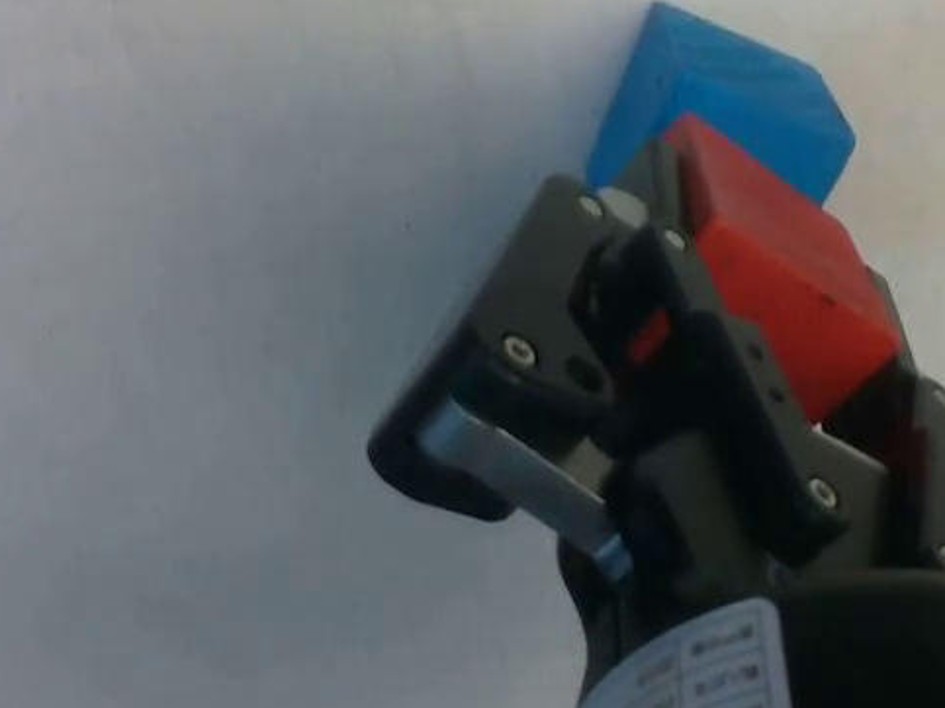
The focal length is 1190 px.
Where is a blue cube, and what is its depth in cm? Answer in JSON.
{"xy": [769, 100], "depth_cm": 28.4}
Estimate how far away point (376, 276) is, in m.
0.358
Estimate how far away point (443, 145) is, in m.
0.335
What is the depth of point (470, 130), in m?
0.333
